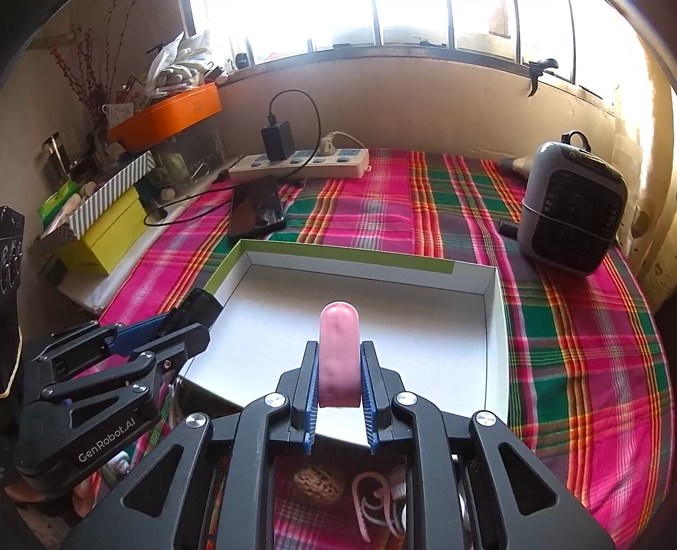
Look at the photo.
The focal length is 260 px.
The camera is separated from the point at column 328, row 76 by 39.9 centimeters.
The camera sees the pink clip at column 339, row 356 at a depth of 10.7 centimeters.
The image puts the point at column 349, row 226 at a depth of 29.8 centimeters.
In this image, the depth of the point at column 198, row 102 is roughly 37.8 centimeters.
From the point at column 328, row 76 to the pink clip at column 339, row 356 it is 53.3 centimeters.
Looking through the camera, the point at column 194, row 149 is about 45.8 centimeters away.
